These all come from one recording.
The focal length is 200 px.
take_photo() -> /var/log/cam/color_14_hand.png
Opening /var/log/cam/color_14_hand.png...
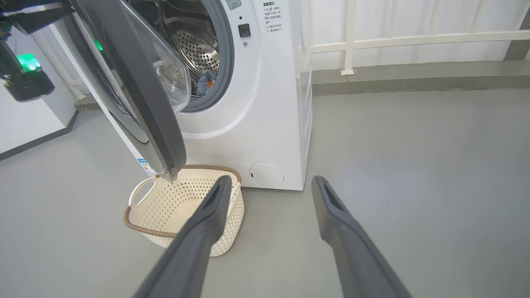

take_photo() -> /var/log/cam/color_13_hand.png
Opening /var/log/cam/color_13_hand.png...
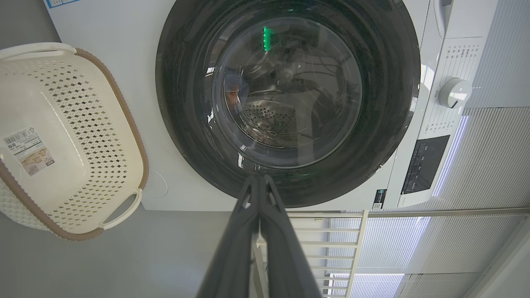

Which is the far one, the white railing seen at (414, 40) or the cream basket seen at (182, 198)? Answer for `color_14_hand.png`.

white railing

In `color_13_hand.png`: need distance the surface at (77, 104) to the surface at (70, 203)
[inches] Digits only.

7.7

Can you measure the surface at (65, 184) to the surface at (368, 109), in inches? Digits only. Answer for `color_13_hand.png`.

23.8

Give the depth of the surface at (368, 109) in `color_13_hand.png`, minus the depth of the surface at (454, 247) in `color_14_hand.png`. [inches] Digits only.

-2.5

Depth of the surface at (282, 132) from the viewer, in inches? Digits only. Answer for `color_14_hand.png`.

19.1

